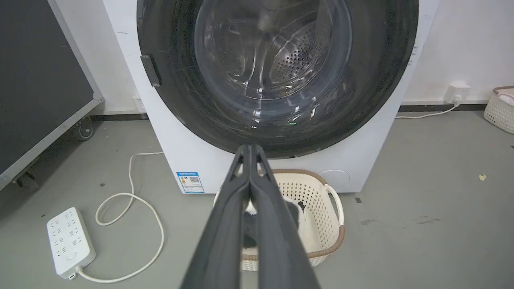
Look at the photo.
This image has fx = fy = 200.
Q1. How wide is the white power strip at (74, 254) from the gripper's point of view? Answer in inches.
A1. About 4 in.

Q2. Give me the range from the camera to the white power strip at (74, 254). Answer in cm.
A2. About 53 cm.

